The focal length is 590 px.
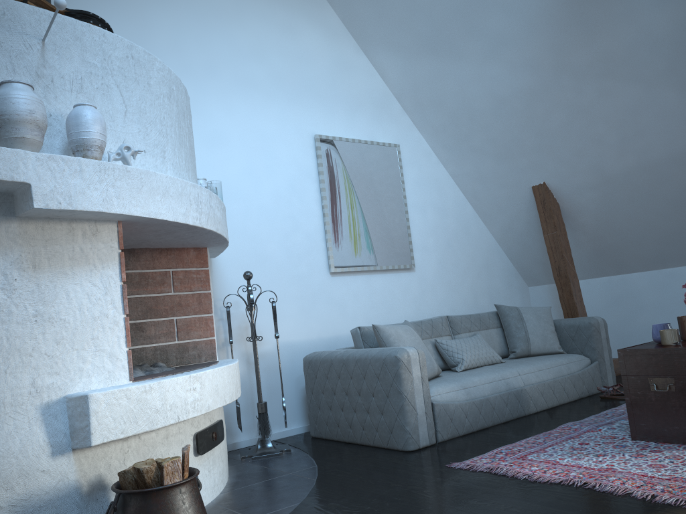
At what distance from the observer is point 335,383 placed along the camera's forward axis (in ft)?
13.3

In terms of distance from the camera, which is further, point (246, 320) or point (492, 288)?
point (492, 288)

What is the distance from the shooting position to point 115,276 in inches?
102

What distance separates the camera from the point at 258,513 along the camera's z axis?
8.87ft

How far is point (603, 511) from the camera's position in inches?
87.7

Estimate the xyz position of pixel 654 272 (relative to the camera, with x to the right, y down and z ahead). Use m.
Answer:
(2.88, 0.15, 5.48)

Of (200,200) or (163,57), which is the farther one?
(163,57)

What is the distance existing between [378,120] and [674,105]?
2.43 m

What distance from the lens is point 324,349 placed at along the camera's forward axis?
4810 millimetres

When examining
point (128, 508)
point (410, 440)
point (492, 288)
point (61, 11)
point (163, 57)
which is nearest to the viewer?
point (128, 508)

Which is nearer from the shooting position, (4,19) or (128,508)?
(128,508)

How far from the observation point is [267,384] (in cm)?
445

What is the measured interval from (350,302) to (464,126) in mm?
1989

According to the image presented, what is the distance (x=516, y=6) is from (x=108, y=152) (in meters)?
3.34

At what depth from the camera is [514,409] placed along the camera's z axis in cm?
413

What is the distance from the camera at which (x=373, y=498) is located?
2706mm

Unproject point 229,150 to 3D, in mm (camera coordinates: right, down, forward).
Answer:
(-872, -821, 4564)

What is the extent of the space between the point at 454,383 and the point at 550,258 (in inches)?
85.8

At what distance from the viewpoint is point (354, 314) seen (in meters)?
5.05

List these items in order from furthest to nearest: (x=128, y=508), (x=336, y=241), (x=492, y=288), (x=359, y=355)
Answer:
(x=492, y=288) > (x=336, y=241) > (x=359, y=355) > (x=128, y=508)

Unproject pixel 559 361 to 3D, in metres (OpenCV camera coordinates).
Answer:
(1.70, 0.82, 4.67)

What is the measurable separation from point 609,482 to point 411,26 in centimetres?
396

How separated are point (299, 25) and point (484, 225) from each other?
2748mm
